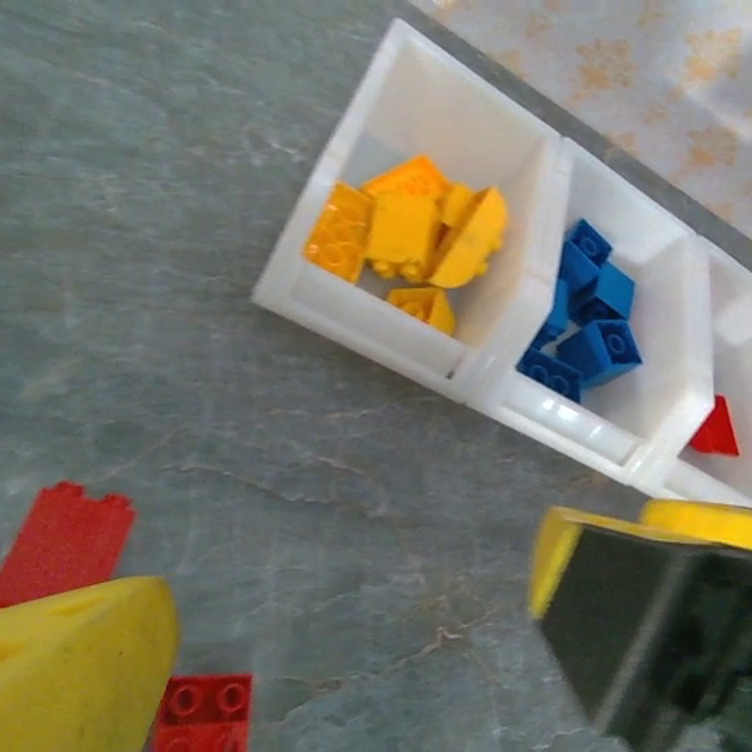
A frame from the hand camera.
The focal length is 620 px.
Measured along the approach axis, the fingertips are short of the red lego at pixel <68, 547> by 9.1 cm.
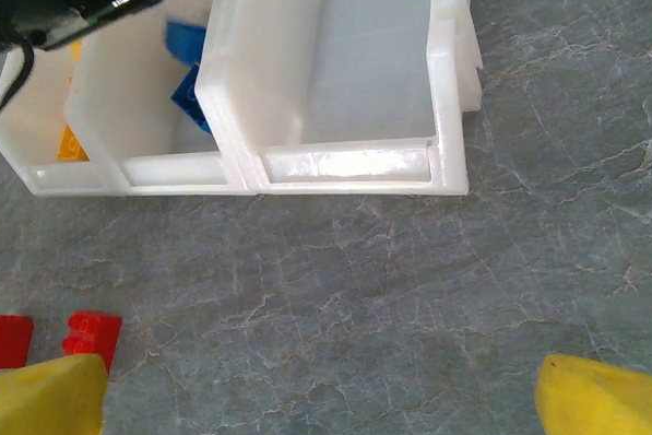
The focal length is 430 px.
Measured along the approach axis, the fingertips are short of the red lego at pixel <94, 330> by 16.9 cm.
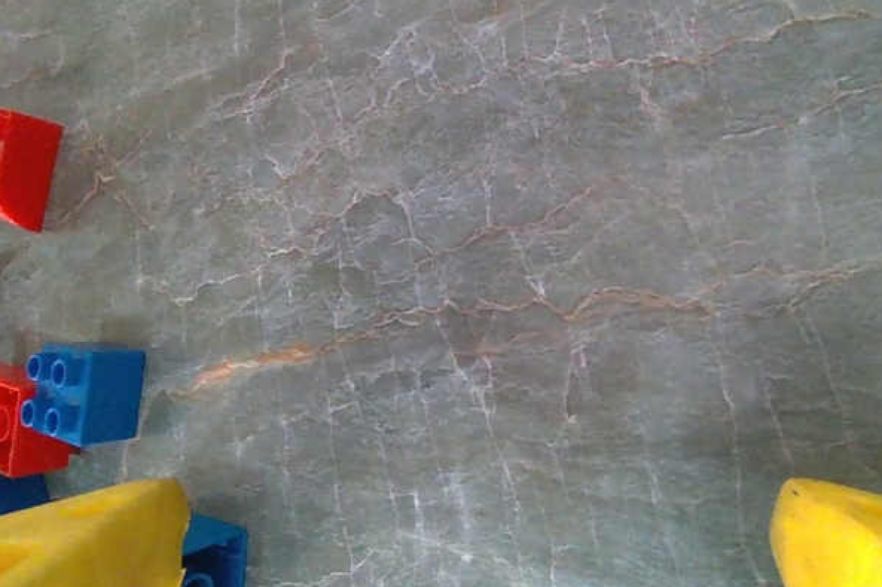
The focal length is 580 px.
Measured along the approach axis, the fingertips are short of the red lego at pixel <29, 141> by 17.4 cm.
